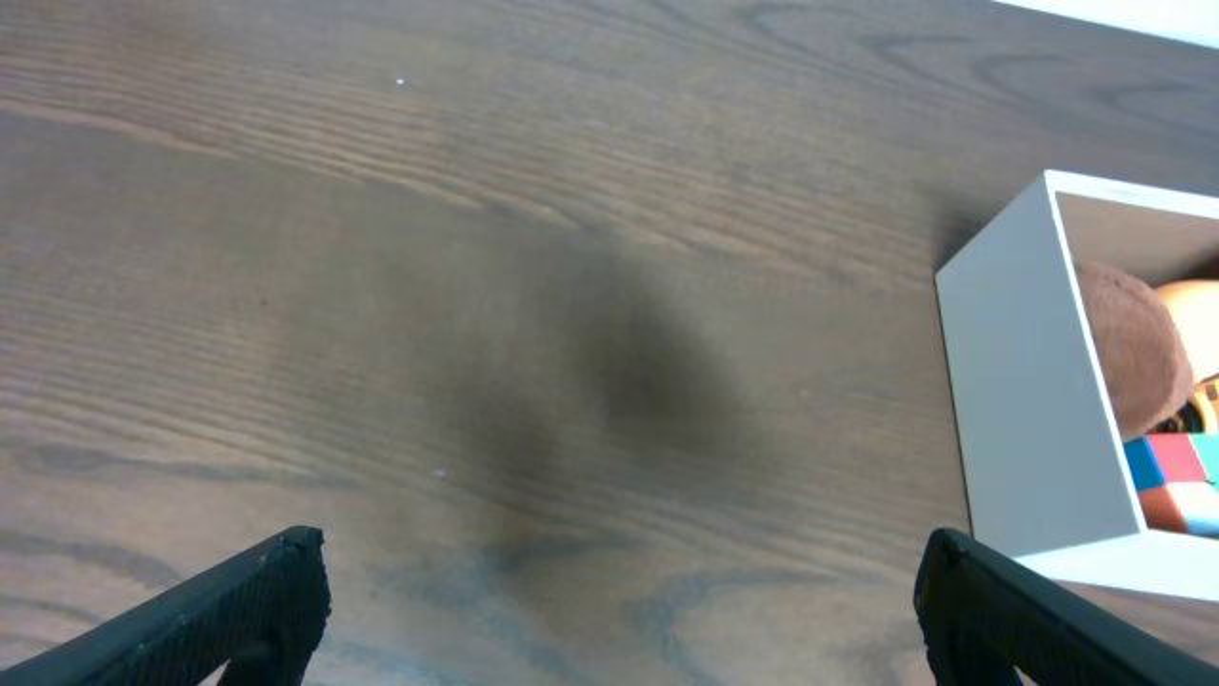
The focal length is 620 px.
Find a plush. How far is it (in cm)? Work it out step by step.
Location: (1139, 349)
Edge pixels: (1119, 270), (1160, 419)
Span in the image = √((1160 − 1119)² + (419 − 270)²) = 155 px
True span ≈ 7.5 cm
Depth = focal length × true span / span in the image = 620 × 7.5 / 155 = 30.0 cm
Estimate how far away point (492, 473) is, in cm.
31.7
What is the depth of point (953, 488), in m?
0.343
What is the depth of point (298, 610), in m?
0.088
